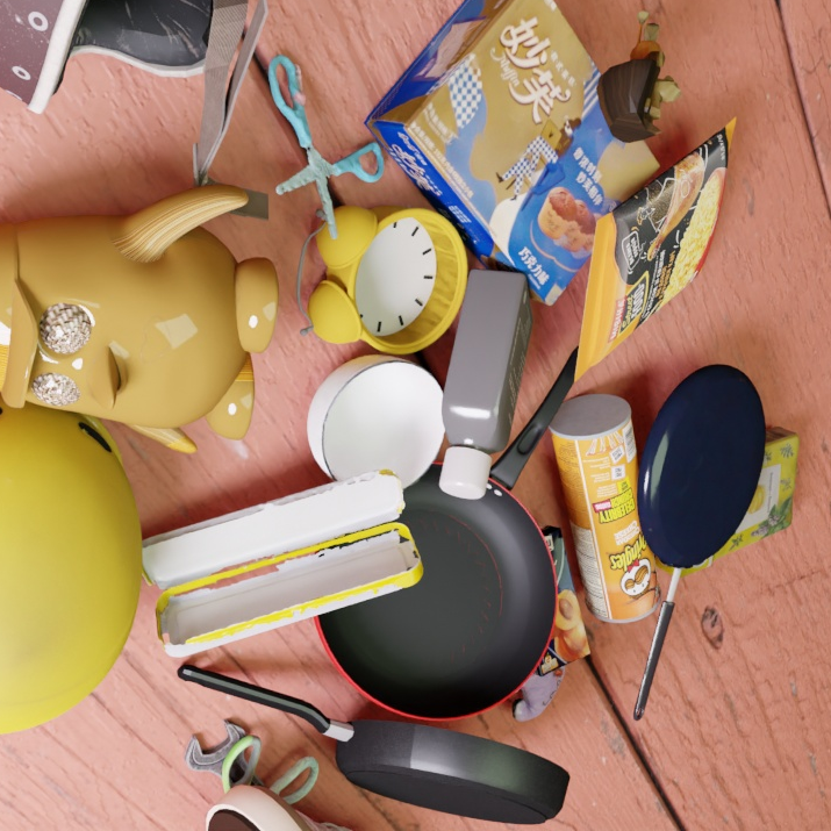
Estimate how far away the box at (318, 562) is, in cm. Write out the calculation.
Edges: (155, 613), (412, 533)
Physical size across the view ~ 20.3 cm
Apparent size = sqrt((412 - 155)**2 + (613 - 533)**2) = 269 px
Focal length ~ 1070 px
Distance from the camera = focal length * physical size / apparent size = 1070 * 20.3 / 269 = 80.7 cm
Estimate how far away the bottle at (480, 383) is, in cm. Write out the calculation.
Edges: (504, 271), (459, 498)
Physical size across the view ~ 18.4 cm
Apparent size = sqrt((504 - 459)**2 + (498 - 271)**2) = 231 px
Distance from the camera = focal length * physical size / apparent size = 1070 * 18.4 / 231 = 85.2 cm
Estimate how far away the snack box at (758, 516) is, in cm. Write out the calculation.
Edges: (776, 427), (690, 574)
Physical size across the view ~ 18.0 cm
Apparent size = sqrt((776 - 690)**2 + (574 - 427)**2) = 170 px
Distance from the camera = focal length * physical size / apparent size = 1070 * 18.0 / 170 = 113.3 cm
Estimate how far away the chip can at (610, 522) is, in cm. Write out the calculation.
Edges: (586, 393), (623, 624)
Physical size across the view ~ 22.2 cm
Apparent size = sqrt((623 - 586)**2 + (624 - 393)**2) = 234 px
Distance from the camera = focal length * physical size / apparent size = 1070 * 22.2 / 234 = 101.5 cm
